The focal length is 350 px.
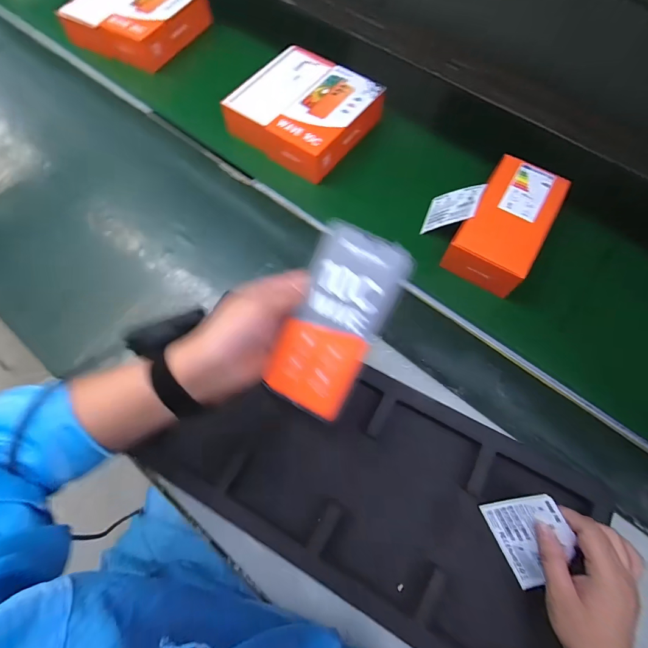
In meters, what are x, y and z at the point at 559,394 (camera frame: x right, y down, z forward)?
(0.276, 0.083, 0.413)

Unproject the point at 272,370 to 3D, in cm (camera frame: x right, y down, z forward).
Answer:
(-4.9, 4.4, 33.5)

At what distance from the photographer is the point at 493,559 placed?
1.183 feet

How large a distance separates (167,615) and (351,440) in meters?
0.23

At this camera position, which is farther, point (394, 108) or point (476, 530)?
point (394, 108)

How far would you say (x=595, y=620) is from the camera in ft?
0.96

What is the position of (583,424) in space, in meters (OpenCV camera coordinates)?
(0.297, 0.115, 0.402)

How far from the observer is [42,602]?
0.547 feet

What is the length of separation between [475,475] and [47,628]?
36.1 cm

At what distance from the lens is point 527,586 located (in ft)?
1.12

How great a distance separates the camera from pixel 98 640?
6.61 inches

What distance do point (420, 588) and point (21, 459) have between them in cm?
36.4

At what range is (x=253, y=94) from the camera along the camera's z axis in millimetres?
566

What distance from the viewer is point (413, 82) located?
61.20 inches

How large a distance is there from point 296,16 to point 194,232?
1.54 metres

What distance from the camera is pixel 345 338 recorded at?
0.32 metres

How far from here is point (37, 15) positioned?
985 millimetres

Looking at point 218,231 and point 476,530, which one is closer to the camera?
point 476,530

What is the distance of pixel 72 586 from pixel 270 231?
1.438 feet

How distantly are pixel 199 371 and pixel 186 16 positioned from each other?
2.521 feet

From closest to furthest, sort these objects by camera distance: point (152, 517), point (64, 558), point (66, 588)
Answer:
point (66, 588) → point (64, 558) → point (152, 517)

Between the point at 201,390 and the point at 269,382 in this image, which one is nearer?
the point at 201,390

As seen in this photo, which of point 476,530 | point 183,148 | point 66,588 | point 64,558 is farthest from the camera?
point 183,148
